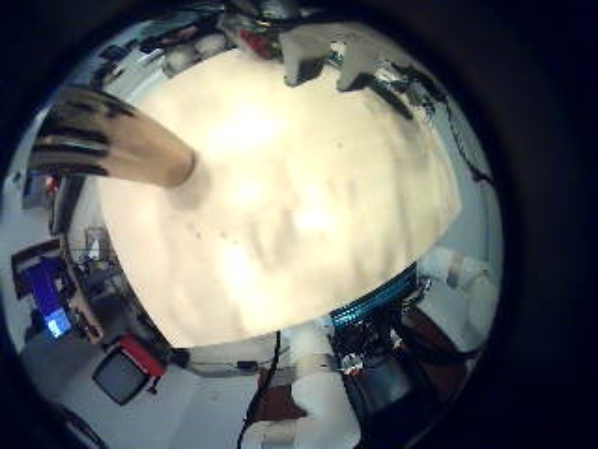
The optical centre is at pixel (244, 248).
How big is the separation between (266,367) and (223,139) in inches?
73.53

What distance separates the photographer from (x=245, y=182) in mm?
242

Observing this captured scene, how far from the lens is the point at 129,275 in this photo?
339mm

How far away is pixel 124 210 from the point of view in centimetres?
29.7

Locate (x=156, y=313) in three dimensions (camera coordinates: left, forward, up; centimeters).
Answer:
(27.3, 35.2, -19.5)

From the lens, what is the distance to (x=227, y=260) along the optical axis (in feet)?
0.919

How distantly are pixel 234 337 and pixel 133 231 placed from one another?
15.14 inches

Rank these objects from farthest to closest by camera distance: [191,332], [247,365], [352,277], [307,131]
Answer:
[247,365], [191,332], [352,277], [307,131]

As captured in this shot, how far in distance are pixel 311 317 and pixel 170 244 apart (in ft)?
1.172

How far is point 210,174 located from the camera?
24.8 cm

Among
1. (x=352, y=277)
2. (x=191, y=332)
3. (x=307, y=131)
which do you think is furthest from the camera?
(x=191, y=332)

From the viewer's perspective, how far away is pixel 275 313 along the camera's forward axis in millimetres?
289

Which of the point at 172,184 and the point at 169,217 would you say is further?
the point at 169,217

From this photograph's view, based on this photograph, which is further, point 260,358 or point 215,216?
point 260,358

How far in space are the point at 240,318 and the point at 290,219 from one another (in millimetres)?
245

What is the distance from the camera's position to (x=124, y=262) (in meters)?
0.333

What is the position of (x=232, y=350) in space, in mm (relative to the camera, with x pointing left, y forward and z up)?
(144, 1256, -1065)

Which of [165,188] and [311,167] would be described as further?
[165,188]

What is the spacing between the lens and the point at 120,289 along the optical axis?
50.83 inches

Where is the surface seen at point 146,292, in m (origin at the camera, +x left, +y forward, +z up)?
(0.288, 0.340, -0.127)

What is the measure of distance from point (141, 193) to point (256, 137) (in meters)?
0.296

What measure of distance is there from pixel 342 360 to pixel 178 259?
709 mm

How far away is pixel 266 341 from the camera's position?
1164mm
